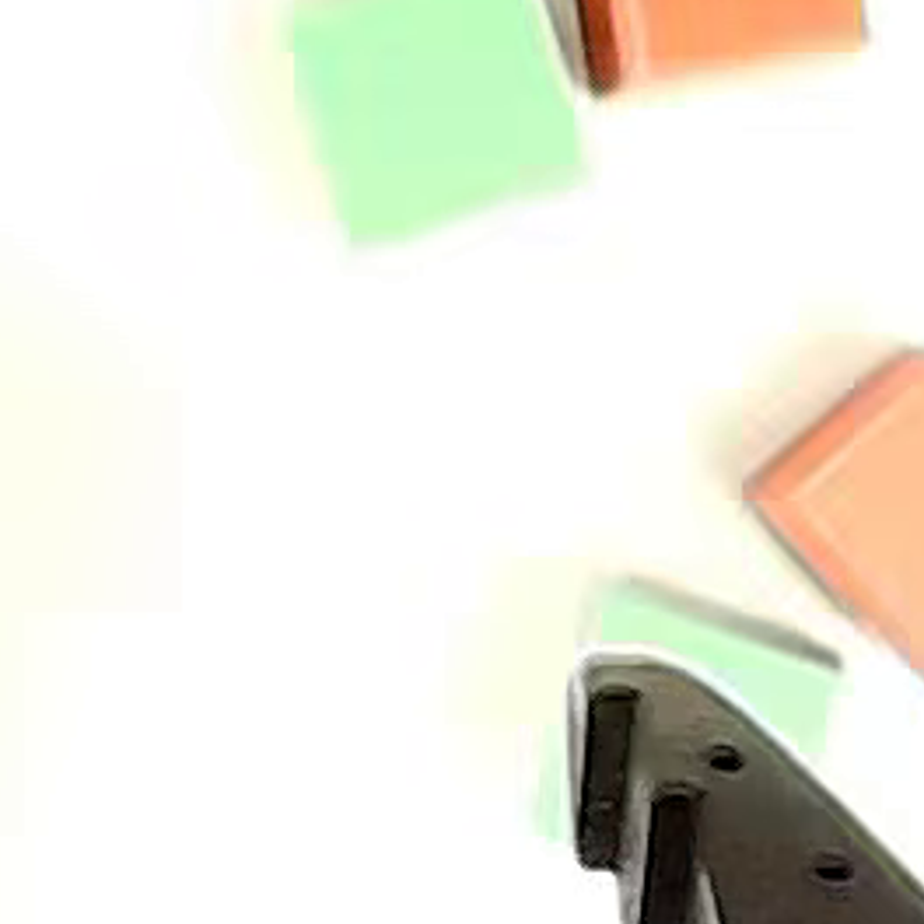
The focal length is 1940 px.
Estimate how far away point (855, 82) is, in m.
0.19
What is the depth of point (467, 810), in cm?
18.7
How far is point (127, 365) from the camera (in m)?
0.19
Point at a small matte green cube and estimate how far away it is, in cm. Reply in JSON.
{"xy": [435, 96], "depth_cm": 16.7}
